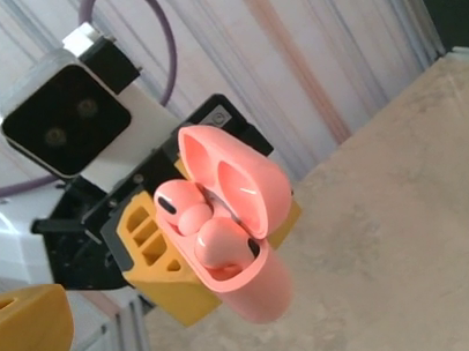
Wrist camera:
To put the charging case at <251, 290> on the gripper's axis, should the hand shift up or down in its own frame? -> Down
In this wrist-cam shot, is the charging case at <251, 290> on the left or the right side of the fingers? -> Left
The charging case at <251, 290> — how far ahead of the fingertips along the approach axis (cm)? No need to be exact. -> 3 cm
